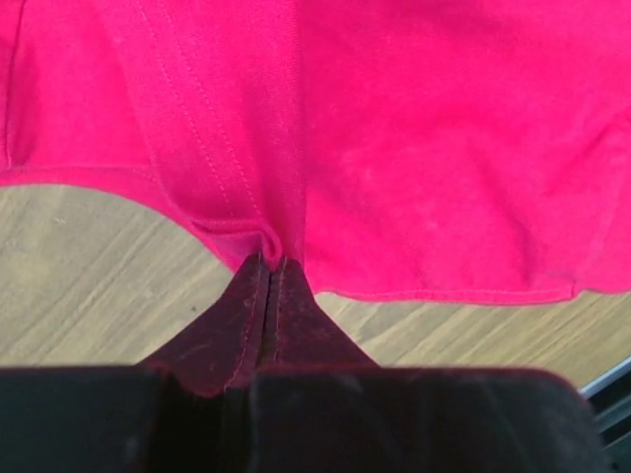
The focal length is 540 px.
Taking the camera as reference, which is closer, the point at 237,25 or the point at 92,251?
the point at 237,25

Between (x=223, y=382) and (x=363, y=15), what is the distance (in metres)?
0.166

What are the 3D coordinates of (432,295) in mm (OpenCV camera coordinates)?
(52, 26, 244)

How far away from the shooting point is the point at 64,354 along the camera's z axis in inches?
10.84

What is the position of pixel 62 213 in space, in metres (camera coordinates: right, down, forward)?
(-0.113, -0.010, 0.237)

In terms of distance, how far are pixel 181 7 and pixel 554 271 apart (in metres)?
0.183

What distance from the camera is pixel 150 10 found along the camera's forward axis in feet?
0.578

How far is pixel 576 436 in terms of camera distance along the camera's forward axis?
33 mm

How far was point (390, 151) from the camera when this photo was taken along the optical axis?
216 millimetres

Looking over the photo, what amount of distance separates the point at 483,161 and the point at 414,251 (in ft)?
0.153

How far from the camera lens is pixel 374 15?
0.197 m

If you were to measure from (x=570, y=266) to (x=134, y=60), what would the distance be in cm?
19.3

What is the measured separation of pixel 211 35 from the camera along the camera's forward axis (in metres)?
0.176

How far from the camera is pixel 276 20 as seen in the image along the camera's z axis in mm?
169

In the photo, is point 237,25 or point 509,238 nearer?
point 237,25

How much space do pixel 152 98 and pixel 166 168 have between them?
2.5 centimetres

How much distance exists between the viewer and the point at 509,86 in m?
0.209

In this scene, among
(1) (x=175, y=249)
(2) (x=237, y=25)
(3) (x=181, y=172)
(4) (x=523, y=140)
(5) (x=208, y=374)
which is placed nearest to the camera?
(5) (x=208, y=374)

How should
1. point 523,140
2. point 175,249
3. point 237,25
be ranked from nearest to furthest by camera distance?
point 237,25 < point 523,140 < point 175,249

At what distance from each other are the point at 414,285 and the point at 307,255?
0.050 meters

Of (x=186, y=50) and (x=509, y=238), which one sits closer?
(x=186, y=50)

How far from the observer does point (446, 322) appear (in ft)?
0.863

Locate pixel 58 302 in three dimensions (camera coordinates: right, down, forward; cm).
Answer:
(-12.5, 3.2, 26.0)
